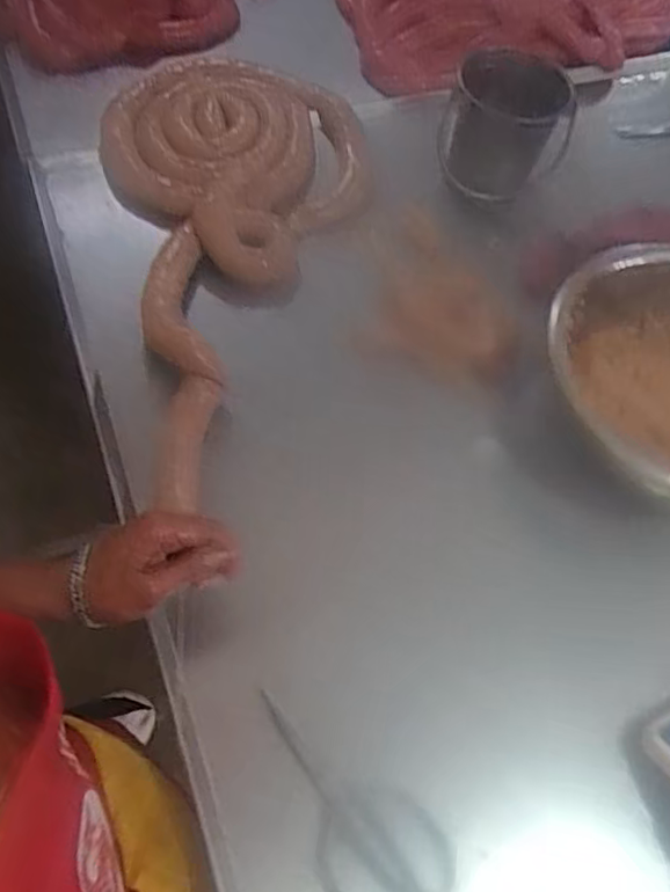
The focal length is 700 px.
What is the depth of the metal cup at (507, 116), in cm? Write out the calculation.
Endpoints: (505, 48), (505, 202)
Real size ≈ 19.5 cm
Size in the image = 202 - 48 = 154 px
Distance = focal length · real size / size in the image = 700 · 19.5 / 154 = 88.6 cm
